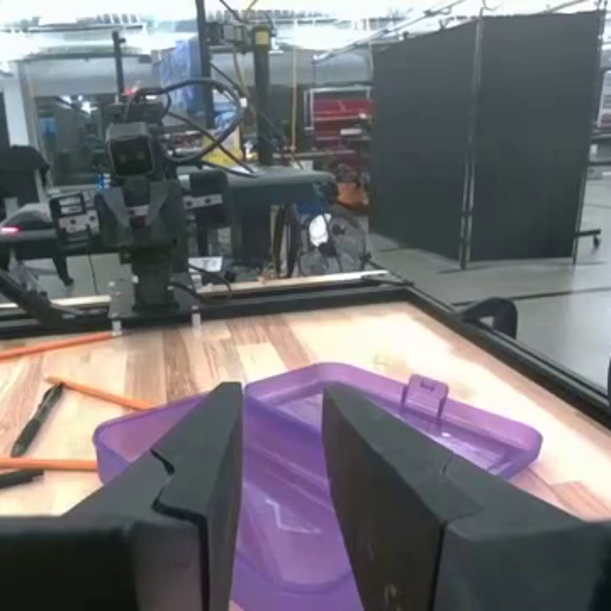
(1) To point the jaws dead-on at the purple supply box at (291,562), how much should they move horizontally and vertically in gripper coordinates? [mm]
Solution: Right: 25mm, then down: 203mm.
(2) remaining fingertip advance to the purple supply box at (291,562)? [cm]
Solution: 16.0cm.
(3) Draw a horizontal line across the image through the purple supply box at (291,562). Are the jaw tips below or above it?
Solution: Above.
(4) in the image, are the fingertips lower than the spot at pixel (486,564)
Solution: No.
